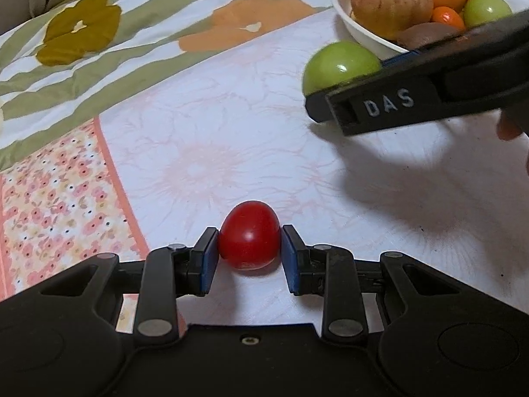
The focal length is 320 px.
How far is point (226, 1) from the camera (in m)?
0.678
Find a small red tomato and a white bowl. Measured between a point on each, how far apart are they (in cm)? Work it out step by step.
Small red tomato: at (249, 233), depth ≈ 13.9 cm
White bowl: at (384, 48), depth ≈ 21.2 cm
Difference across the image ≈ 15.0 cm
Depth difference = 21.2 − 13.9 = 7.3 cm
Total distance = √(difference across the image² + depth difference²) = √(15.0² + 7.3²) = 16.7 cm
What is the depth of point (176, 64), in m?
0.555
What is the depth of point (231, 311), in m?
0.149
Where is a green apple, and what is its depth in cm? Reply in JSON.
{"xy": [338, 62], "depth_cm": 18.1}
